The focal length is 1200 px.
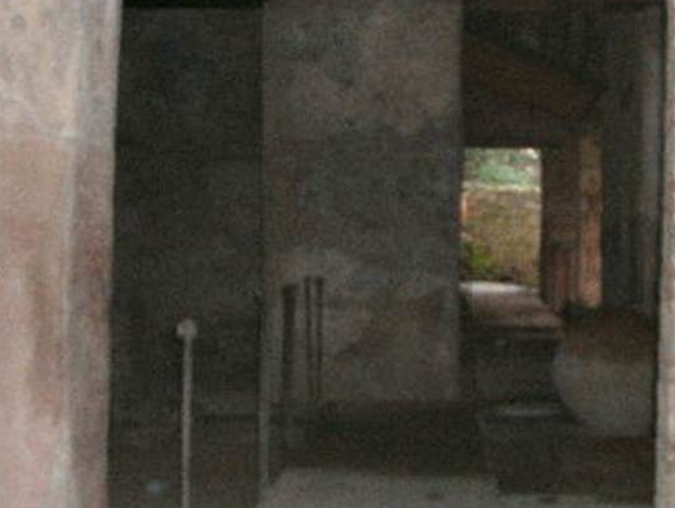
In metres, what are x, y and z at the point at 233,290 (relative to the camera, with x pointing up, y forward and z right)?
(-0.30, 9.83, -0.83)

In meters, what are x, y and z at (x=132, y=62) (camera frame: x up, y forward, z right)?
(1.51, 9.75, -1.61)

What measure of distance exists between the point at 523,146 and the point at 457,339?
8.04m

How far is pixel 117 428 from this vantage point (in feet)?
23.2

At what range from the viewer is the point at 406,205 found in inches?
293

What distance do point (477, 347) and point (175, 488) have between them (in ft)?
13.4

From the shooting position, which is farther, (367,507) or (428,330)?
(428,330)

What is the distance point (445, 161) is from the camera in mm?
7406

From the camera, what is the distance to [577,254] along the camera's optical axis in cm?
1337

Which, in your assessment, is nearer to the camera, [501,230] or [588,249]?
[588,249]

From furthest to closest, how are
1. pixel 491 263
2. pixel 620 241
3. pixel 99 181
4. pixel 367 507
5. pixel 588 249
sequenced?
pixel 491 263 → pixel 588 249 → pixel 620 241 → pixel 367 507 → pixel 99 181

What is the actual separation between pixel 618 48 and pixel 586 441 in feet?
15.9

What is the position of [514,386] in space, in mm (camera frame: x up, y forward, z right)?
(-884, 7968, 1185)

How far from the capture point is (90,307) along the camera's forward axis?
10.4 feet

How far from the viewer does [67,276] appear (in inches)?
119

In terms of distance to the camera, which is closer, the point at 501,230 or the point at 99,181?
the point at 99,181

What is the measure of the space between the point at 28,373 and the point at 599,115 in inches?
400

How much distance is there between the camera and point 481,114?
1431cm

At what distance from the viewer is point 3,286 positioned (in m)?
2.99

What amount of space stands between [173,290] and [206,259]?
1.21 ft

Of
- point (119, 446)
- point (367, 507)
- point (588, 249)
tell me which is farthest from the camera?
point (588, 249)

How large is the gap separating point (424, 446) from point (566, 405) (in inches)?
65.8

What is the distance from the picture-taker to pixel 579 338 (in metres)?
6.60
